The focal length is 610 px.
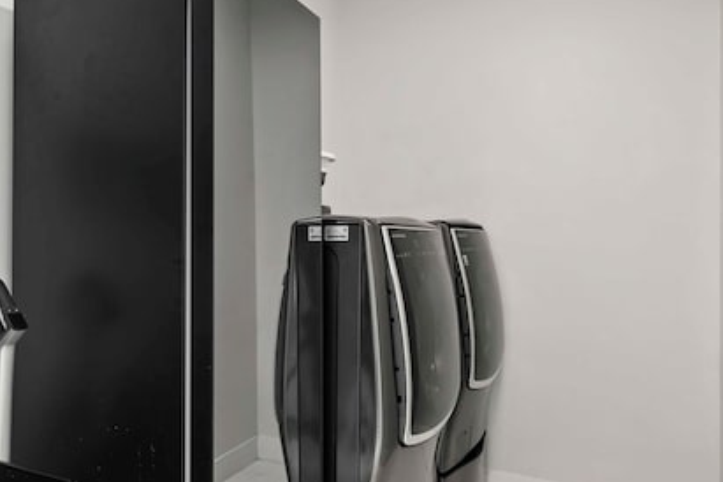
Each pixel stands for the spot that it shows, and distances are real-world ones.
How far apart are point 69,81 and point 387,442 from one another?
1204 millimetres

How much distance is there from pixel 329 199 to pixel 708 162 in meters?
1.74

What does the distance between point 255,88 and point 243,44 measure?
0.10 m

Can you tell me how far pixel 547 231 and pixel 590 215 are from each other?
0.65ft

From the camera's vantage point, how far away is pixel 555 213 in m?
3.06

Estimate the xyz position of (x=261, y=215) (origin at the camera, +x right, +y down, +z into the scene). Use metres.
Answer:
(-0.25, -0.06, 1.48)

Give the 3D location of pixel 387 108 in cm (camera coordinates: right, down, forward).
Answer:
(13, -73, 338)

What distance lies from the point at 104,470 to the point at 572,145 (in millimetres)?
2506

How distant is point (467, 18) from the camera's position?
3.23 m

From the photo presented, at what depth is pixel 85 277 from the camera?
1396 millimetres

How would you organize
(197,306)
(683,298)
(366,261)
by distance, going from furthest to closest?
(683,298) → (366,261) → (197,306)

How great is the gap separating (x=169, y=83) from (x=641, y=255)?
2363 millimetres

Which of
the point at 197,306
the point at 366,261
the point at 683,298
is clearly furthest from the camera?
the point at 683,298

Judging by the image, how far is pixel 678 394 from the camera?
2863mm

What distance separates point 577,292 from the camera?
302cm

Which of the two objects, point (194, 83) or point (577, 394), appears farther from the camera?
point (577, 394)

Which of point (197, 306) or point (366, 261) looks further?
point (366, 261)

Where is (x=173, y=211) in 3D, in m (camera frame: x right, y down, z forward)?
(-0.41, -0.06, 1.30)

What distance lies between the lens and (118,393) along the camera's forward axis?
4.44 ft

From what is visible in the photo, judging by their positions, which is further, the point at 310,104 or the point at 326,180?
the point at 326,180

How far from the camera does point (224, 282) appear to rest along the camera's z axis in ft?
4.41

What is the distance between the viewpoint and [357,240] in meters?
1.55

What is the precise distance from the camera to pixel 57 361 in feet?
4.67
